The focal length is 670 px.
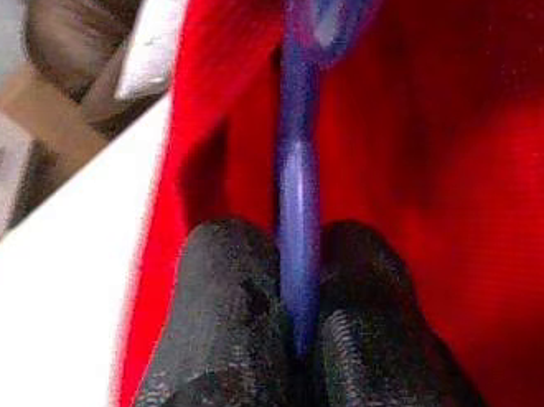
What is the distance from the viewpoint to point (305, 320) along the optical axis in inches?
2.85

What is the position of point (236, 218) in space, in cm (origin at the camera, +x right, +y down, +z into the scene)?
(-0.5, 0.2, 8.6)

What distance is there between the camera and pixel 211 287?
0.072 meters

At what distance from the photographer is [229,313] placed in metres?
0.068

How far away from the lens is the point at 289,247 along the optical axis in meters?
0.073

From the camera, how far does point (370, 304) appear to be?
0.071 meters

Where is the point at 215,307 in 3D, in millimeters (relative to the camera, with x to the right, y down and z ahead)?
(-6, 11, 69)

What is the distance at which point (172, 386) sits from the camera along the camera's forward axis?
62 mm

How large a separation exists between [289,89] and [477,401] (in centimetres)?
3.7

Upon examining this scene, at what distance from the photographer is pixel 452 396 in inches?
2.47

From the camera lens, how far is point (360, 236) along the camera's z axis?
85 mm

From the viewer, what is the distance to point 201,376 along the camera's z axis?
0.061 metres

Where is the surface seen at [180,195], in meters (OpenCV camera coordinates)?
(-0.014, -0.001, 0.097)
